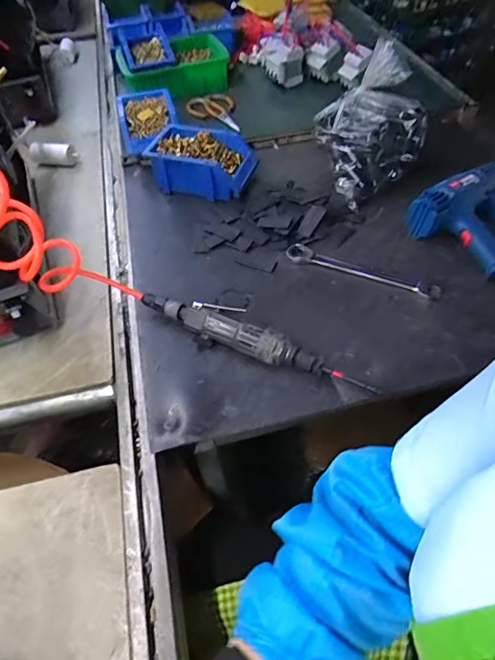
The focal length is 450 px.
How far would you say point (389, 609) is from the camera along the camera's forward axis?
31.4 cm

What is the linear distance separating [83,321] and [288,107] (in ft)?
2.369

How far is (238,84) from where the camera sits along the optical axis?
3.632ft

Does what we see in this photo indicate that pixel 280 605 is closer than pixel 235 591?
Yes

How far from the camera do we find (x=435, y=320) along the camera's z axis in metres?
0.635

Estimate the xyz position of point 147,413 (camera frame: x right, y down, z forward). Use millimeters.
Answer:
(-124, 103, 557)

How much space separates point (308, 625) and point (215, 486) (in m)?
0.386

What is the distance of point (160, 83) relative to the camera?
3.299ft

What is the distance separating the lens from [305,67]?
3.477ft

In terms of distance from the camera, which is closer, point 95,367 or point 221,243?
point 95,367

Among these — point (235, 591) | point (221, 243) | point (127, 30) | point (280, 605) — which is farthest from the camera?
point (127, 30)

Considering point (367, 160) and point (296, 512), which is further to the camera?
point (367, 160)

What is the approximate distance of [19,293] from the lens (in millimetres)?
568

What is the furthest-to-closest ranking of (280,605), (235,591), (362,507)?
(235,591)
(362,507)
(280,605)

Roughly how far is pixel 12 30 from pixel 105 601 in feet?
3.573

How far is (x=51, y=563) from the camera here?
0.458m

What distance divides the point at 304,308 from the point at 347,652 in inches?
17.14

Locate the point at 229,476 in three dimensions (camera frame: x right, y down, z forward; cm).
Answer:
(-4.3, 35.4, 109.0)

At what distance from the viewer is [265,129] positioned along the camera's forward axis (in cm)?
112.9

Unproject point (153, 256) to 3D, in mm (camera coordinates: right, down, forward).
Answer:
(-151, -118, 725)

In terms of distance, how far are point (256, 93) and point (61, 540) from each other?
40.40 inches

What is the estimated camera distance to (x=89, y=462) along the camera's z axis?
1065 millimetres

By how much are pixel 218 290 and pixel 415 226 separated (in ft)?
1.059
